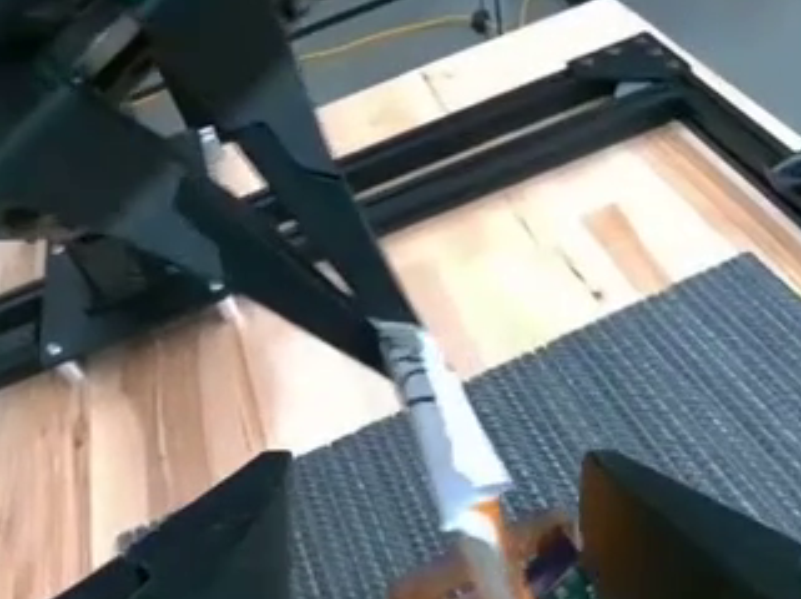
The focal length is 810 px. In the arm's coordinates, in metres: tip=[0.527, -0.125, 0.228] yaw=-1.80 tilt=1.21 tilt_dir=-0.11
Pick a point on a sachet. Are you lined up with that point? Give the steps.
Sachet: at (450, 455)
Spot straight below the gripper: (449, 482)
Error right in the image ≈ 0.001 m
Error up in the image ≈ 0.002 m
Image right, in the arm's axes = (cos(yaw), sin(yaw)) = (cos(-1.80), sin(-1.80)) = (-0.227, -0.974)
Image up, in the arm's axes = (-sin(yaw), cos(yaw)) = (0.974, -0.227)
Move = error right × image right + error up × image up = 0.001 × (-0.227, -0.974) + 0.002 × (0.974, -0.227) = (0.002, -0.001) m
Target = tip + move = (0.527, -0.125) + (0.002, -0.001) = (0.529, -0.126) m
Distance to move = √(0.002² + (-0.001)²) = 0.002 m
Lined up (within 0.02 m)? 0.002 < 0.02, so yes
